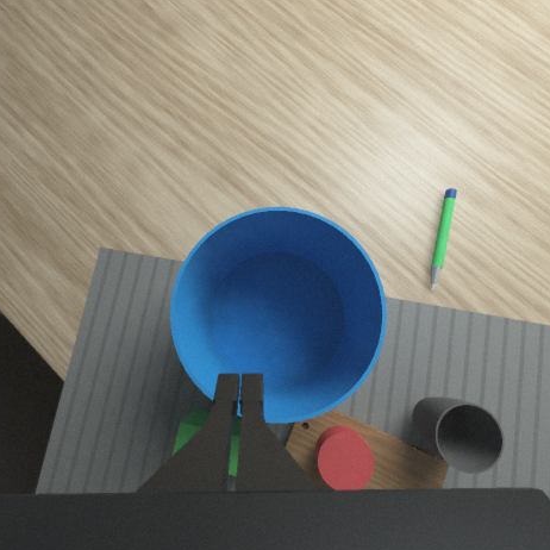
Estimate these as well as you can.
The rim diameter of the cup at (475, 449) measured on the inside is 0.056 meters.
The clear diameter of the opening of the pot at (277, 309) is 0.156 meters.
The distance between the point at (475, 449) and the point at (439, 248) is 0.210 meters.
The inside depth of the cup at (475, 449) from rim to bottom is 0.061 meters.
